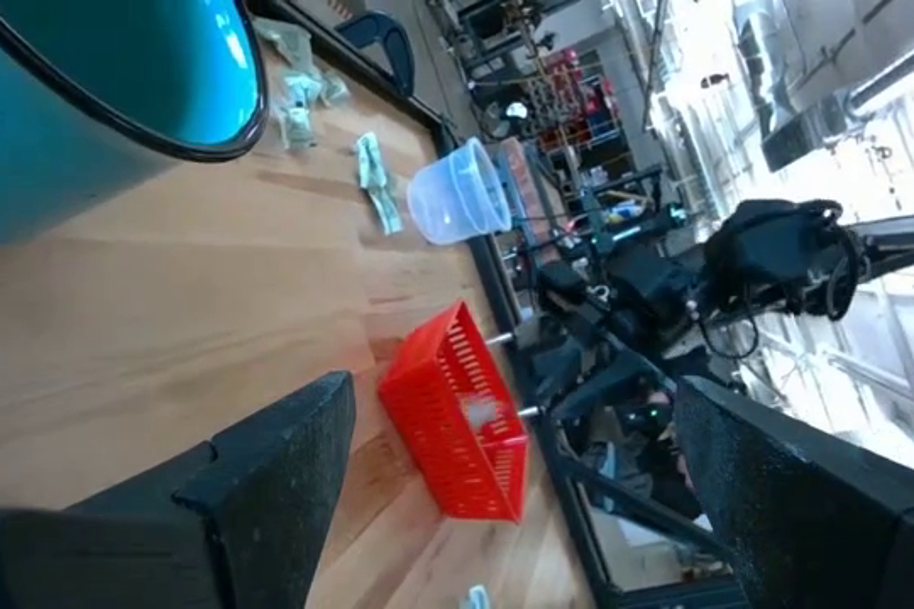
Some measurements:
gripper-frame in-plane end effector move to the teal cup seen at (71,95) = Left 10cm; up 6cm
the red basket seen at (418,405) offset left or right of the gripper = Left 5cm
fingers to the red basket seen at (418,405) forward along the approach axis = 24cm
remaining stroke from fingertips to the teal cup seen at (71,95) = 3cm
